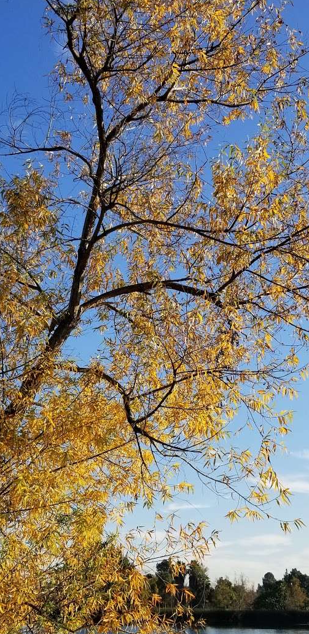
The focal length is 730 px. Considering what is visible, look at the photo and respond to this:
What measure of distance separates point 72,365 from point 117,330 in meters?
0.71

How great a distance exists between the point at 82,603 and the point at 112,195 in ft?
11.6

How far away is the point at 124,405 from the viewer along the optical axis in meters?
6.24

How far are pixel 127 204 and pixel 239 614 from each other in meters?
52.3

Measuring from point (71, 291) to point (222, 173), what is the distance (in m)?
1.66

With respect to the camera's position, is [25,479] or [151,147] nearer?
[25,479]

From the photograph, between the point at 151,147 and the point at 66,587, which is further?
the point at 151,147

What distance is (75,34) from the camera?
21.4 feet

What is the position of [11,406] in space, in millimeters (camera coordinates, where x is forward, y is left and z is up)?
(5721, 1114, -704)

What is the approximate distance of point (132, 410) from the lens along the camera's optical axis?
6243 millimetres

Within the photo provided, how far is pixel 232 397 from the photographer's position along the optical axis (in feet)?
19.3

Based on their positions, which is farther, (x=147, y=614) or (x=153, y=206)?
(x=153, y=206)

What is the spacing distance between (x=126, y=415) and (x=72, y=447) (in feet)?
1.87

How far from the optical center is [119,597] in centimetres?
591

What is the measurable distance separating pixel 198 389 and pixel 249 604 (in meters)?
56.7

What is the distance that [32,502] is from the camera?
5.37 metres

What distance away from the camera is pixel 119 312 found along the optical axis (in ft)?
21.9

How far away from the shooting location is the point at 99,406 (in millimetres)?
6082

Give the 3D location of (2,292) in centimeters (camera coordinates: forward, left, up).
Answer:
(593, 123, 19)

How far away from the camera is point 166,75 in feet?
21.7

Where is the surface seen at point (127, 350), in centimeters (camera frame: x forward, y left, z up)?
(660, 24, -30)
